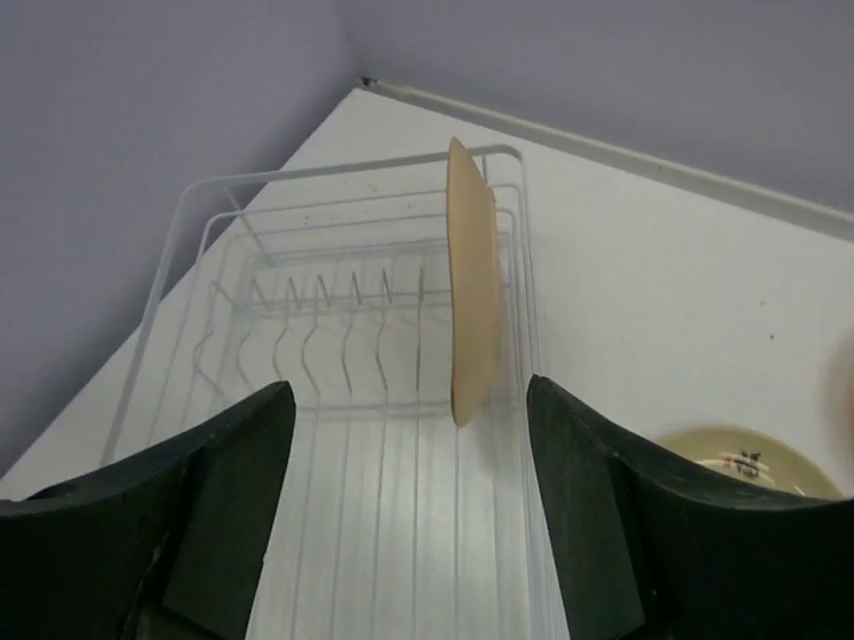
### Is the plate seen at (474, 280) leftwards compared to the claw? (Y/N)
N

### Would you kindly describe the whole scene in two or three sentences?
A white wire rack stands on a white tabletop with a beige plate upright in it, and a pale plate with a dark and reddish design is partly visible at the lower right. Two dark gripper fingers reach in from the bottom of the view. Plain greyish-purple areas lie beyond the table's edges, and a blurry brownish shape is cut off at the right side.

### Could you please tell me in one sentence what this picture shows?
A white wire dish rack on a white surface holds an upright beige plate, with a dark two-fingered gripper in the foreground and a cream patterned plate partly in view at the lower right.

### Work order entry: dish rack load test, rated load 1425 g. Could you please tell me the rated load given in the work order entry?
The rated load is 1425 g.

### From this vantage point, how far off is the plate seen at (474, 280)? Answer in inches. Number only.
12.8

